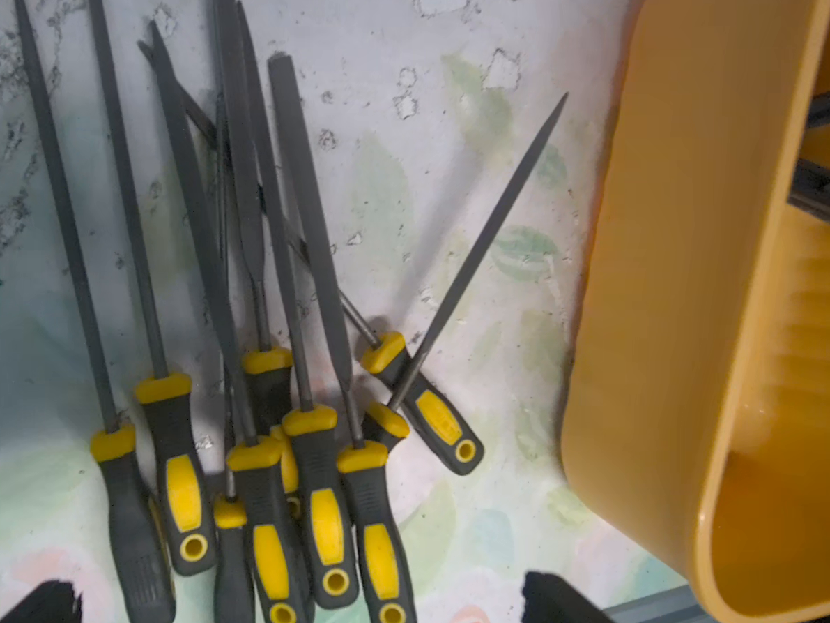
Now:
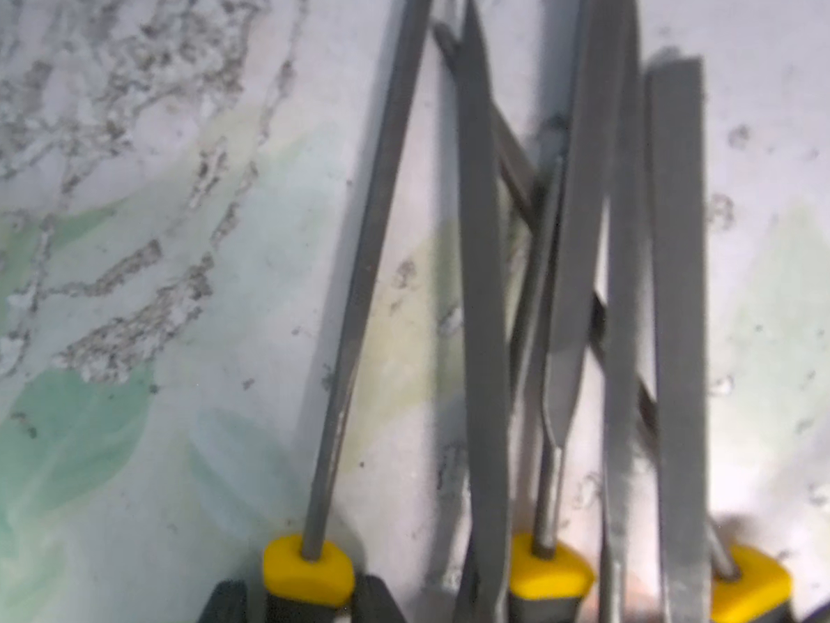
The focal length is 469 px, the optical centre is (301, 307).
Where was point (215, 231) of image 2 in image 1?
[25, 173]
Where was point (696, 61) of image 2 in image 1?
[289, 57]
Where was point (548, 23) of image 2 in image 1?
[209, 39]
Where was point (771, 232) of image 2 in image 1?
[358, 147]
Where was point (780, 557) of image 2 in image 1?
[414, 335]
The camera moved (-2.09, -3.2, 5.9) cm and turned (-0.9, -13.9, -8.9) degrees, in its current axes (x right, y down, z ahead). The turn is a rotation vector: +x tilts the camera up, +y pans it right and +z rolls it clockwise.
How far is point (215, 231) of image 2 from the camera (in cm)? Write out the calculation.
In image 1: (25, 173)
Lens distortion: small
With the camera's turn undone = (25, 173) rotated by (0.9, 13.9, 8.9) degrees = (181, 149)
Parallax in y = 149 - 231 = -82 px
Pixels from centre = 149 - 307 = -158 px
Depth = (focal length × move down - pixels from centre × move ahead) / parallax = (469 × (-3.2) - (-158) × 5.9) / (-82) = (-1500.8 - (-932.2)) / (-82) = -568.6 / (-82) = 6.9 cm
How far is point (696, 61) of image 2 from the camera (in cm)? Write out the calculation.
In image 1: (289, 57)
Lens distortion: small, but non-square pixels can throw off triangulation
Depth ≈ 7.4 cm
